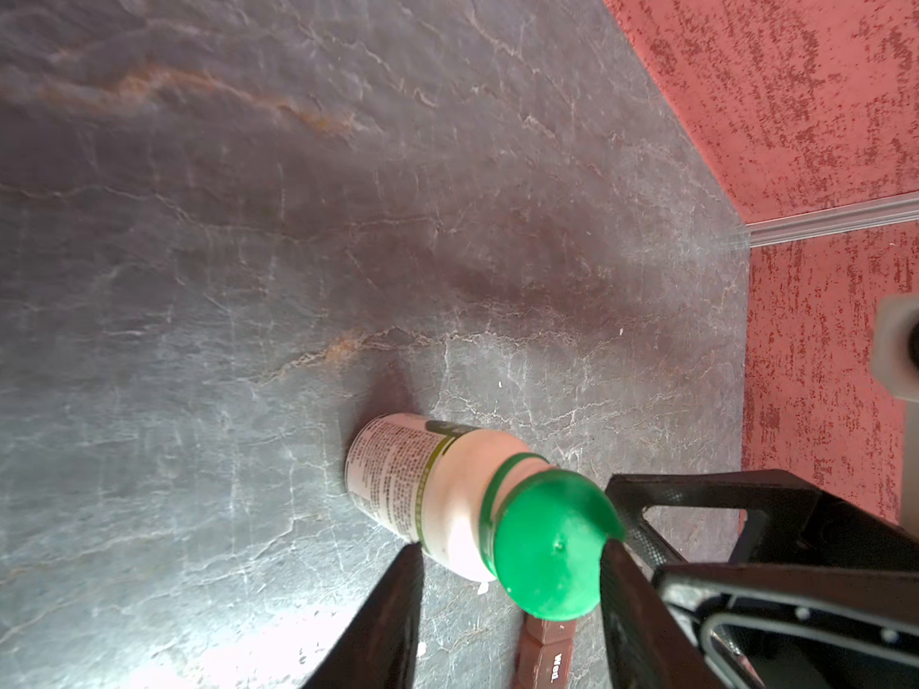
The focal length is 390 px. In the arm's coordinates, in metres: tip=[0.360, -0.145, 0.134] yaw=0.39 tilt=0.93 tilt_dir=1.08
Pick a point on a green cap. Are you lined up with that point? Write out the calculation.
Green cap: at (552, 543)
Spot straight below the gripper: (317, 475)
Gap right in the picture ≈ 0.021 m
Gap up in the picture ≈ -0.001 m
Picture right, in the arm's axes = (cos(yaw), sin(yaw)) = (cos(0.39), sin(0.39)) = (0.925, 0.380)
Picture up, in the arm's axes = (-sin(yaw), cos(yaw)) = (-0.380, 0.925)
Move = gap right × picture right + gap up × picture up = 0.021 × (0.925, 0.380) + (-0.001) × (-0.380, 0.925) = (0.020, 0.007) m
Goal = tip + move = (0.360, -0.145) + (0.020, 0.007) = (0.380, -0.138) m
Length of the move = √(0.020² + 0.007²) = 0.021 m
Lined up (within 0.02 m)? 0.021 ≥ 0.02, so no
